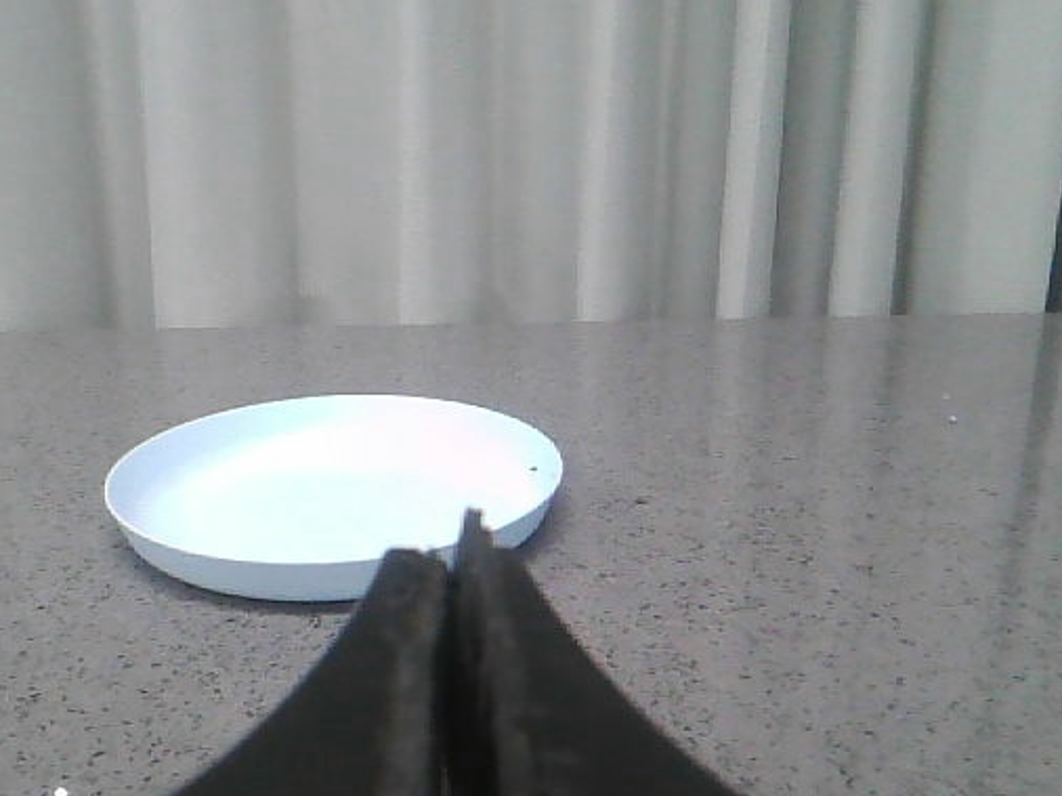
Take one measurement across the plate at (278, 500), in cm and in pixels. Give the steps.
True size ≈ 17.6 cm
Opposite edges: (105, 497), (550, 497)
Apparent size = 550 − 105 = 445 px
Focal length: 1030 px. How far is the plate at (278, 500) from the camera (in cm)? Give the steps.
Distance from the camera = focal length × true size ÷ apparent size = 1030 × 17.6 ÷ 445 = 40.7 cm
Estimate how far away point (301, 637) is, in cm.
33.6
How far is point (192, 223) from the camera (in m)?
0.733
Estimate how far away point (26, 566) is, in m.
0.390
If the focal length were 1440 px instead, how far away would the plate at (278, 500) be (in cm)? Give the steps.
Distance from the camera = focal length × true size ÷ apparent size = 1440 × 17.6 ÷ 445 = 57.0 cm
